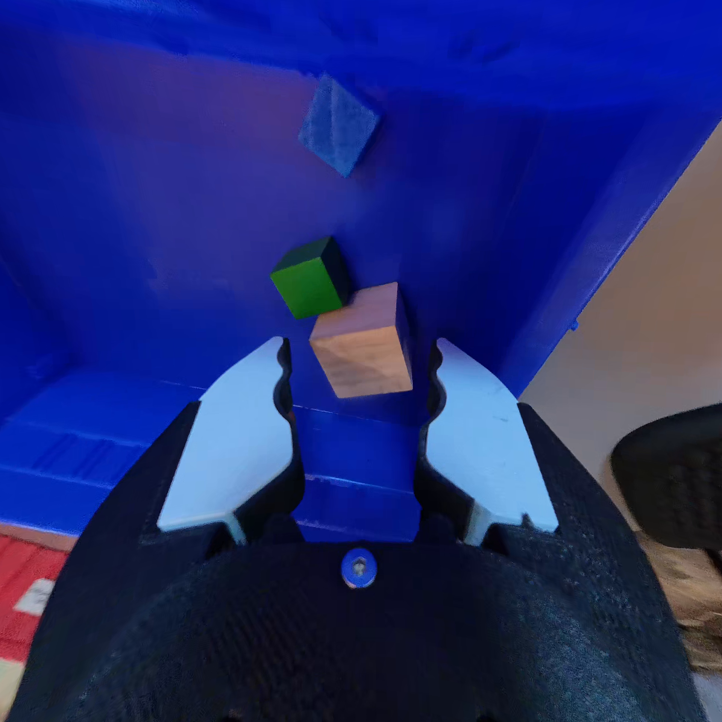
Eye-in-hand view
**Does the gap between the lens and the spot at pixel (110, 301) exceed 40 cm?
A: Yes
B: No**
B

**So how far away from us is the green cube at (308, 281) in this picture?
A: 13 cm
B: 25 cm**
A

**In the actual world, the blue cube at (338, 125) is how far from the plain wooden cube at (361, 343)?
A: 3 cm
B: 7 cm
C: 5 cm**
B

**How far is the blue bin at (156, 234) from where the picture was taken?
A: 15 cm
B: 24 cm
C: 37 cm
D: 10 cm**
A

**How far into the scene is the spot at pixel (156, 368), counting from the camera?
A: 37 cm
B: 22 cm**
B

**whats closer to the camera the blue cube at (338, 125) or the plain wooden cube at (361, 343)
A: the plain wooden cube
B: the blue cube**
B

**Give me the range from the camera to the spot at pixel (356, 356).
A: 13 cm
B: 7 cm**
A

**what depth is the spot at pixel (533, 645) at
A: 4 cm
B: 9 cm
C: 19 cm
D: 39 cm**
A

